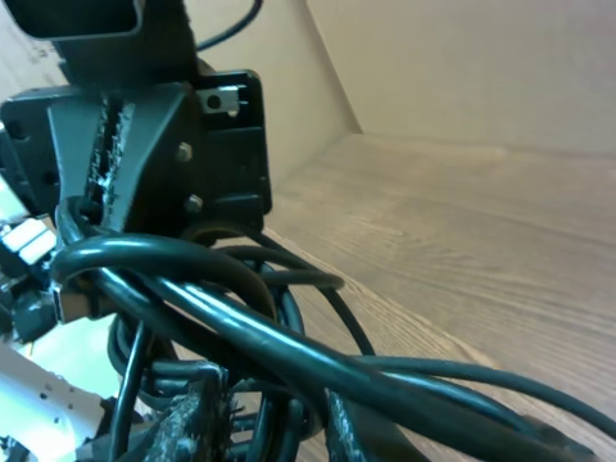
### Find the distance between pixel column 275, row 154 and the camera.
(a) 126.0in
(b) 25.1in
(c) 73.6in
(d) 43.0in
(d) 43.0in

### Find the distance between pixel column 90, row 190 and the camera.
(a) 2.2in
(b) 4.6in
(b) 4.6in

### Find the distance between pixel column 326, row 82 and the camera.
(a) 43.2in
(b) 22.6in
(a) 43.2in

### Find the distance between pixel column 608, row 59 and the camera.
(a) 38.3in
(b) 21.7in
(b) 21.7in

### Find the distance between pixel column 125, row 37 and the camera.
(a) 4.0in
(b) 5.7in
(b) 5.7in

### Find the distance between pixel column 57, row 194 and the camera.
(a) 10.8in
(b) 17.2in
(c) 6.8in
(c) 6.8in

